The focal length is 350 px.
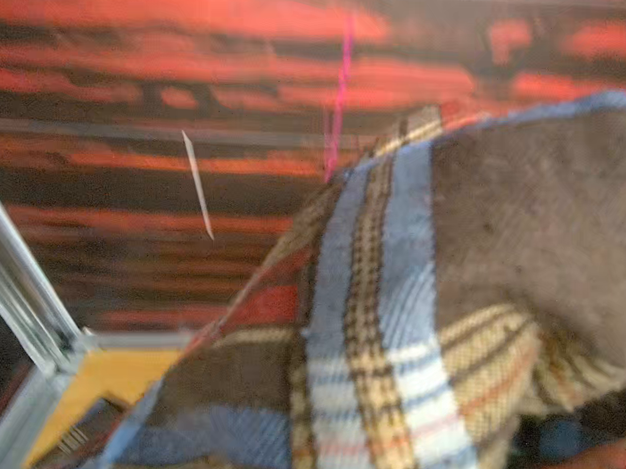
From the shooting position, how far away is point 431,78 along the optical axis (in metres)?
0.283

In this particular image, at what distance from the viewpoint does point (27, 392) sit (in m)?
0.431

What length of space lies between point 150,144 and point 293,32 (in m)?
0.155

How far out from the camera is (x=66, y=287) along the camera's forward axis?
1.387 ft

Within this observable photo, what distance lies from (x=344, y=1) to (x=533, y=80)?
16.8 cm

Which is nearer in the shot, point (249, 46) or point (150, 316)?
point (249, 46)

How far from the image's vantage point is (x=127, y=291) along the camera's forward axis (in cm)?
42.5

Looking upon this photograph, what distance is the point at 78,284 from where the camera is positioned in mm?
419

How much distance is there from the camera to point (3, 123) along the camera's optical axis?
1.016 feet

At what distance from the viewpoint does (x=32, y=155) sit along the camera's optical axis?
32.6 cm

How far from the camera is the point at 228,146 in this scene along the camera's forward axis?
1.044ft

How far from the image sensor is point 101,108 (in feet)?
0.981

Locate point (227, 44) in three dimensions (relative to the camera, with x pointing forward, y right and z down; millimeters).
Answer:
(271, -64, -135)

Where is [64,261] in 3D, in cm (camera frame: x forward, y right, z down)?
(39.9, -27.4, 2.8)

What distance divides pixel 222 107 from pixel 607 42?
0.315 meters

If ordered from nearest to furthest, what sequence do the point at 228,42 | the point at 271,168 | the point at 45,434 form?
the point at 228,42
the point at 271,168
the point at 45,434

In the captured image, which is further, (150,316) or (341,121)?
(150,316)

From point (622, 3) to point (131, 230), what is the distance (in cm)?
46.8

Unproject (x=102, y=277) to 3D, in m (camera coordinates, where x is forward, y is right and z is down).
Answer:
(0.412, -0.242, 0.047)

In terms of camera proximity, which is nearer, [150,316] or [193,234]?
[193,234]

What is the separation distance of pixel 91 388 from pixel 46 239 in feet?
0.564

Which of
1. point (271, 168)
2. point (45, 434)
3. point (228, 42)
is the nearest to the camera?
point (228, 42)

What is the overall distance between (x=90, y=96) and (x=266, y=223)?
0.584 feet
